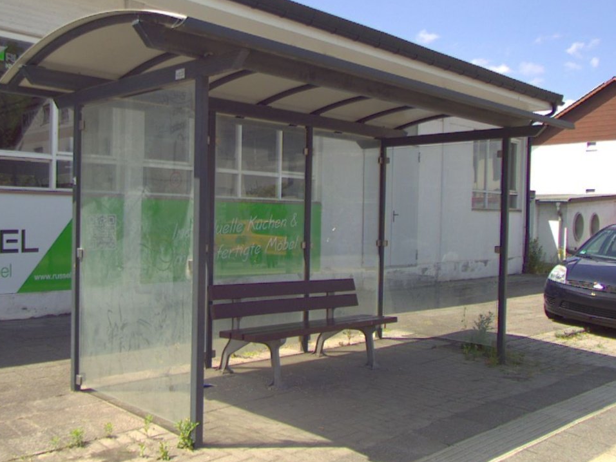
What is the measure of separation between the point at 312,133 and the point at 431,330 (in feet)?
10.0

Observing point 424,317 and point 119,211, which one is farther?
point 424,317

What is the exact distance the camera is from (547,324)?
9.35m

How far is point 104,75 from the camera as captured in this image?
4806mm

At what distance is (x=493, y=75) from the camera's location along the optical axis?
15814 millimetres

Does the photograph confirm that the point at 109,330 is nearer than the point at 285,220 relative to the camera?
Yes

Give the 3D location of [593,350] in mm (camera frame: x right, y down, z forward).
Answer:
(3105, 1288, 7916)

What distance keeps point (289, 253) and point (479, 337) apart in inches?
190

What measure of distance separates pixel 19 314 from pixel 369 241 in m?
7.68

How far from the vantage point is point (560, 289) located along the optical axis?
9739mm

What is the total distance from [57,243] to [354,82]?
4.91 meters

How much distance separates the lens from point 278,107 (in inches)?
244

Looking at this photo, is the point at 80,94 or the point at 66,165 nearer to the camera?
the point at 80,94

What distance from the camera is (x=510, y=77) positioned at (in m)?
16.5

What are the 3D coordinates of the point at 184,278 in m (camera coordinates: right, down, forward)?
(-1.90, 0.70, 9.67)

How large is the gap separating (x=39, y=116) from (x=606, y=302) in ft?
25.5

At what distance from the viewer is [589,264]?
9.78 meters

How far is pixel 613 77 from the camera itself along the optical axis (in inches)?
1599

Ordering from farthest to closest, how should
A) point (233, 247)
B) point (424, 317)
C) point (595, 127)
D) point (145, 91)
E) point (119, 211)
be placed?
point (595, 127) > point (233, 247) > point (424, 317) > point (119, 211) > point (145, 91)

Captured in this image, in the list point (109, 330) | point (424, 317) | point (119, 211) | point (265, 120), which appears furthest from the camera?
point (424, 317)

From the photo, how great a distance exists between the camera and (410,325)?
834 centimetres

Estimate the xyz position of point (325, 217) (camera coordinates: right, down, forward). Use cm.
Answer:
(29, -24, 1237)

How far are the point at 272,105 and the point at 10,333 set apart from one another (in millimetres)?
3669
